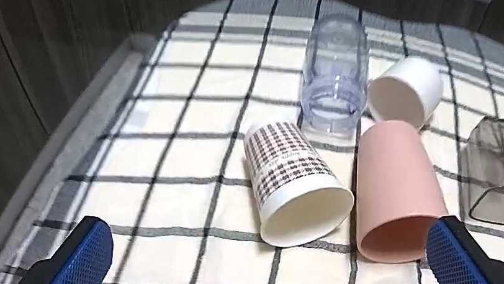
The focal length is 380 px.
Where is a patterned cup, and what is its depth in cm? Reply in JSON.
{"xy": [296, 187], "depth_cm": 26.2}
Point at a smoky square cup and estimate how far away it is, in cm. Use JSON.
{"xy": [501, 178], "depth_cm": 29.2}
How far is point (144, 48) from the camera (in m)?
1.161
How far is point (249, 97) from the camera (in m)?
0.414
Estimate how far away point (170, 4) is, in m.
1.017
